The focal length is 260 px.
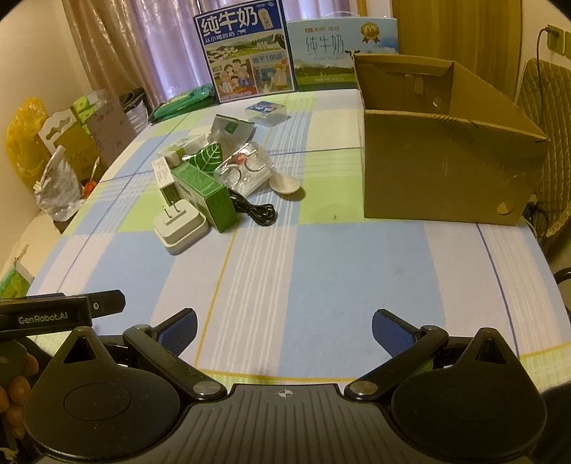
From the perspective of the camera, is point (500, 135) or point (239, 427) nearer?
point (239, 427)

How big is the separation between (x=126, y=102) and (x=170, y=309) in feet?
5.26

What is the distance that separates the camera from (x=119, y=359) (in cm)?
7.4

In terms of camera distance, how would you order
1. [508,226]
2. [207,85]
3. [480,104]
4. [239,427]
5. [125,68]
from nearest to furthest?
[239,427] < [508,226] < [480,104] < [207,85] < [125,68]

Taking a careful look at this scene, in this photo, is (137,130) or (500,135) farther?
(137,130)

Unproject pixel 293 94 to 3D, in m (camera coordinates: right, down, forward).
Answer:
(0.023, -0.400, 0.623)

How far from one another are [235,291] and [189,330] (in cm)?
15.2

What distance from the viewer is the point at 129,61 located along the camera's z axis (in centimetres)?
121.8

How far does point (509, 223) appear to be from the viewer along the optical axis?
0.25m

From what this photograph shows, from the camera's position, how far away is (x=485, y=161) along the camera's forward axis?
7.91 inches

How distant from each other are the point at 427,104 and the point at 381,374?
0.57 meters

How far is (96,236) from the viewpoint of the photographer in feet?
1.24

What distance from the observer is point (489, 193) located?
8.91 inches

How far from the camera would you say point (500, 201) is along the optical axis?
22.9 cm

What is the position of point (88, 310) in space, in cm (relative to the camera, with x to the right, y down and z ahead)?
(-13.1, 4.3, 14.0)

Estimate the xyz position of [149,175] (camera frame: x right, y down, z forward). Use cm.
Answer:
(-27.2, -14.3, 47.7)

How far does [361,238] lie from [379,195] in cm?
5.1

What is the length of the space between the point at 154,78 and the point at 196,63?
0.992 feet

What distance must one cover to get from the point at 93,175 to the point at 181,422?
1.39 m

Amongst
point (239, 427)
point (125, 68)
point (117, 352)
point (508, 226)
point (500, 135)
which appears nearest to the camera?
point (239, 427)

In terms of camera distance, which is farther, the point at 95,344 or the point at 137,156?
the point at 137,156

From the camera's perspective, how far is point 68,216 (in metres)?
0.89

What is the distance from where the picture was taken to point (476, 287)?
21.5cm
